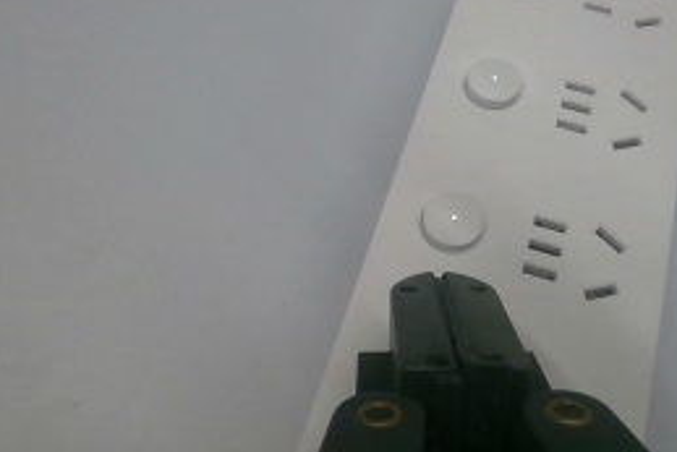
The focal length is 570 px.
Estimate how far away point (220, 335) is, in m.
0.150
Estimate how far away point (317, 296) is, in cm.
15.4
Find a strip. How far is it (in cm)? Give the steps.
Pixel: (573, 155)
Opposite edges: (383, 209), (671, 247)
Apparent span = sqrt((671 - 383)**2 + (247 - 209)**2) = 290 px
Real span ~ 6.6 cm
Depth = focal length * real span / apparent span = 570 * 6.6 / 290 = 13.0 cm
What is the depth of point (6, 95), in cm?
17.6
